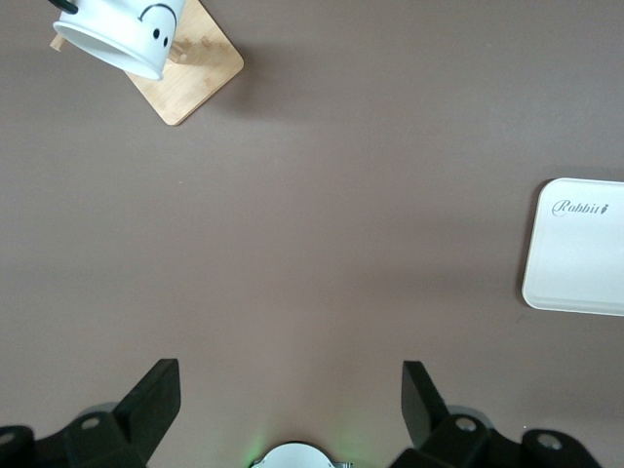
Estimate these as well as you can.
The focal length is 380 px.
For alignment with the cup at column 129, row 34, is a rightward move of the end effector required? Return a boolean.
false

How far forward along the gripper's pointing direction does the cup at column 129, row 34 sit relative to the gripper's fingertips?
7.1in

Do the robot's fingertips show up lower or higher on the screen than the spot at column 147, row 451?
higher

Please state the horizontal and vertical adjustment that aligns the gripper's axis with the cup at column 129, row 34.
left 5.9in; up 8.8in

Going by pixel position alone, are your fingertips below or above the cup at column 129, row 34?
below

